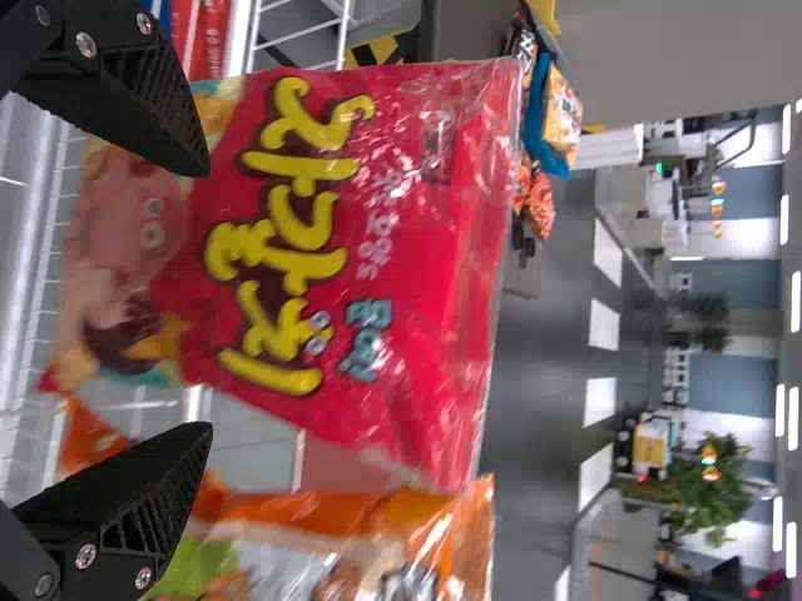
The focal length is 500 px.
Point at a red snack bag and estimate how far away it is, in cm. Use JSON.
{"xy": [323, 293], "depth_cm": 18.5}
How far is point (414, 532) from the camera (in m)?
0.189
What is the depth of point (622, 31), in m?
1.404
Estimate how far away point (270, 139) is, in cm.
19.6
